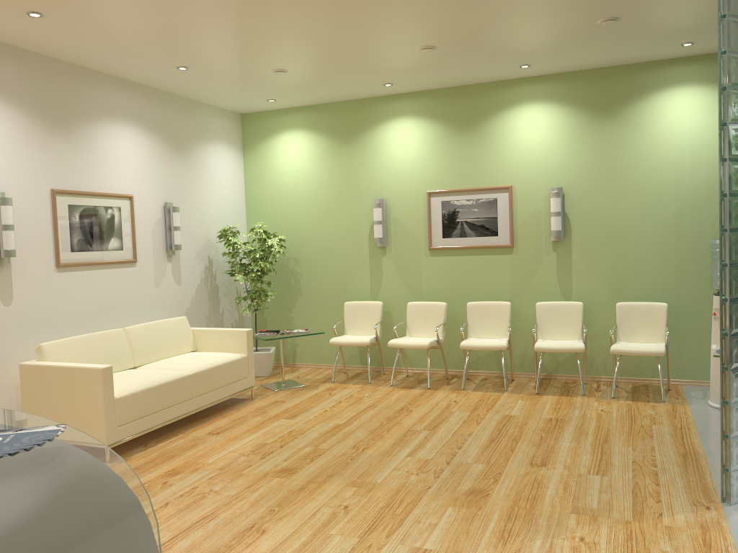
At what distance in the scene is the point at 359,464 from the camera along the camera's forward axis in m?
4.64

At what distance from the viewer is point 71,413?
16.2 ft

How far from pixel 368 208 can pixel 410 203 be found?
0.54 meters

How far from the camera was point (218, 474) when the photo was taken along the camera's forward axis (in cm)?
453

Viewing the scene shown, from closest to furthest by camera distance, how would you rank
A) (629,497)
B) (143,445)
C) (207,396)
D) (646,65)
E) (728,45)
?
(728,45) → (629,497) → (143,445) → (207,396) → (646,65)

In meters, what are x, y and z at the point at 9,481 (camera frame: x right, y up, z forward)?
(-0.76, -0.43, 1.36)

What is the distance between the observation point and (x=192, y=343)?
6801 millimetres

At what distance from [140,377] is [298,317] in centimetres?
306

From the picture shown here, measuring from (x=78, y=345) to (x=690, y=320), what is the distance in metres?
5.90

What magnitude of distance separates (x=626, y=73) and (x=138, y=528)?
6.84 meters

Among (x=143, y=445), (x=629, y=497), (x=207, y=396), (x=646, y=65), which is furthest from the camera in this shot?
(x=646, y=65)

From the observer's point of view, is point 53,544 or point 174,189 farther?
point 174,189

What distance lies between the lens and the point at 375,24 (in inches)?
202

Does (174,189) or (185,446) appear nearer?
(185,446)

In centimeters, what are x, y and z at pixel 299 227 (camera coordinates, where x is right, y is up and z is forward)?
(-89, 63, 822)

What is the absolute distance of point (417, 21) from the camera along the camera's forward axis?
16.7 ft

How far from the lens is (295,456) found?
4866 mm

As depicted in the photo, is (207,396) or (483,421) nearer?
(483,421)

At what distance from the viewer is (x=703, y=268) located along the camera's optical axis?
21.3 feet

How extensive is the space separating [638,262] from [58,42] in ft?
19.3

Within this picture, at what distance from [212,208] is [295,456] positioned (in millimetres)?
3951

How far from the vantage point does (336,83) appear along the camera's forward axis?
699 centimetres

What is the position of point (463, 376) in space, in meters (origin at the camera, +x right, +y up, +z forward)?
(1.10, -1.16, 7.44)
